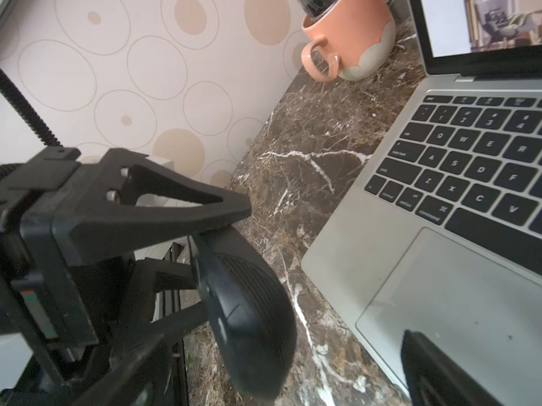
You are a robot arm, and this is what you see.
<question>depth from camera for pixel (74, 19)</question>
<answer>Somewhere near 44.0 cm.</answer>
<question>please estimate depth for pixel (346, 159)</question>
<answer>Its depth is about 28.7 cm.</answer>
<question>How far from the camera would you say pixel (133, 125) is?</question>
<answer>The depth is 52.0 cm.</answer>
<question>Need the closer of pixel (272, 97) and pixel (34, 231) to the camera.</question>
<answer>Pixel (34, 231) is nearer.</answer>
